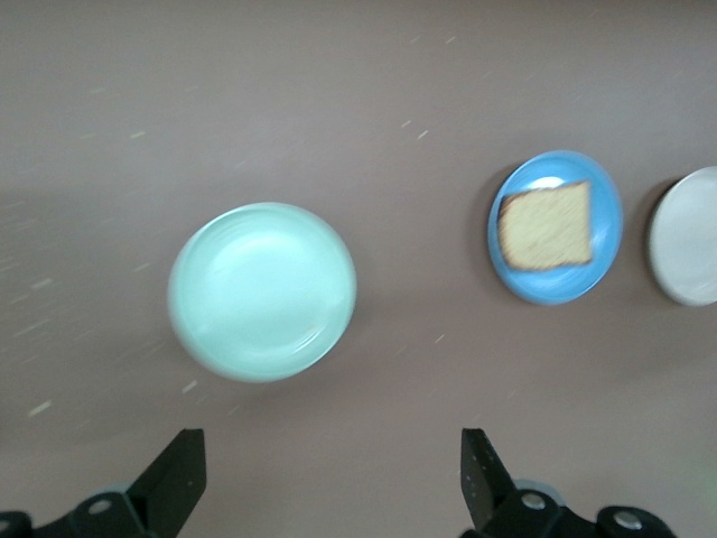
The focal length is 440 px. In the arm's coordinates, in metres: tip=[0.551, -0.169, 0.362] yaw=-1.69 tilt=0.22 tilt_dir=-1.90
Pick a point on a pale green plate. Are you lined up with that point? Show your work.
Pale green plate: pixel (262, 283)
Going straight down, the gripper lands at: (286, 287)
Error right in the image ≈ -0.027 m
Error up in the image ≈ 0.007 m
Image right, in the arm's axes = (cos(yaw), sin(yaw)) = (cos(-1.69), sin(-1.69)) = (-0.119, -0.993)
Image up, in the arm's axes = (-sin(yaw), cos(yaw)) = (0.993, -0.119)
Move = error right * image right + error up * image up = -0.027 * (-0.119, -0.993) + 0.007 * (0.993, -0.119) = (0.010, 0.026) m
New position = tip + move = (0.551, -0.169) + (0.010, 0.026) = (0.561, -0.143) m
Distance to move = sqrt(0.010^2 + 0.026^2) = 0.028 m
Lined up (within 0.02 m)? 0.028 >= 0.02, so no
